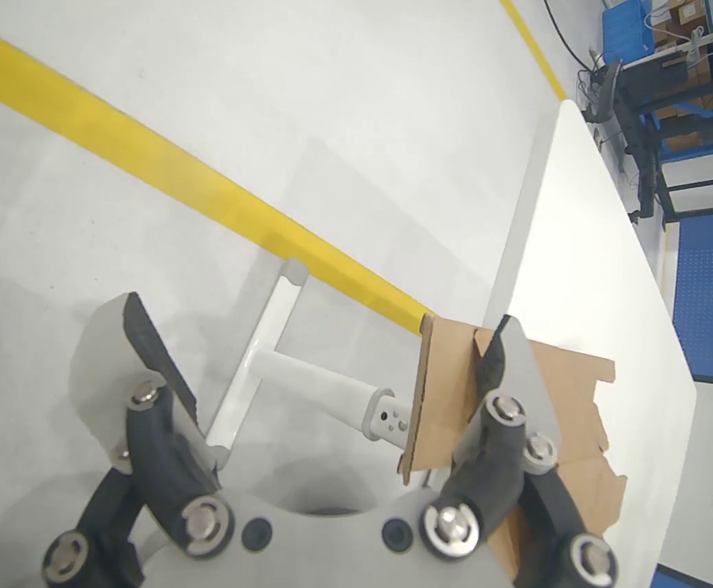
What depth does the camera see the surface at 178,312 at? Approximately 0.632m.
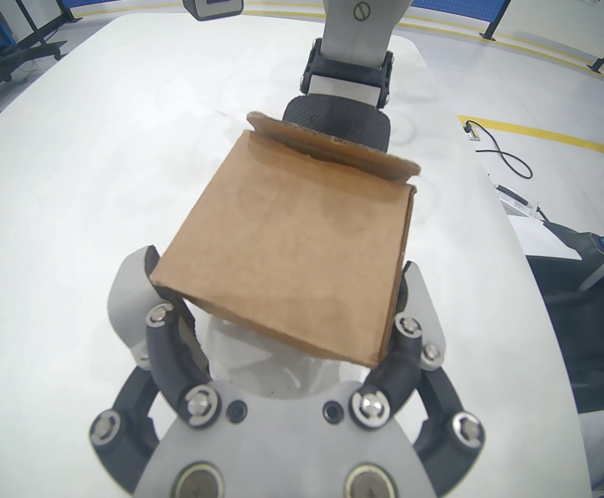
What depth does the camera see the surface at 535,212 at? Approximately 0.898m.
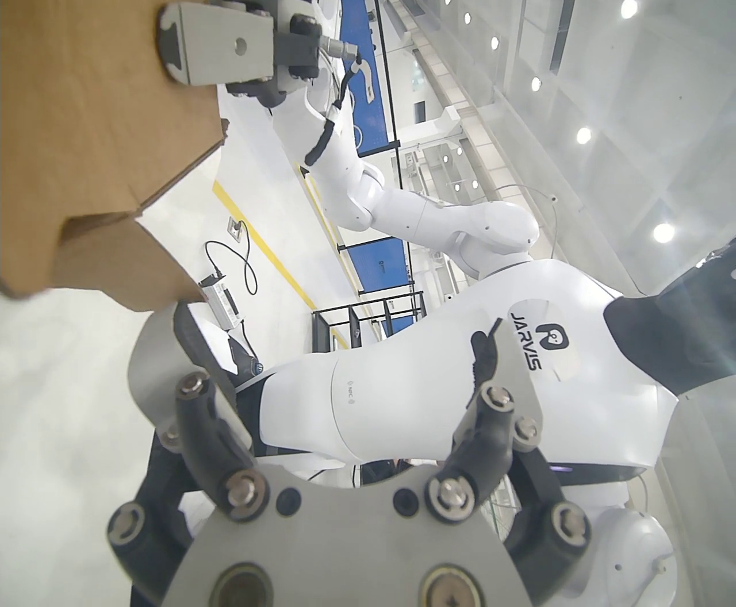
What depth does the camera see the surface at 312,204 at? Approximately 3.496m.
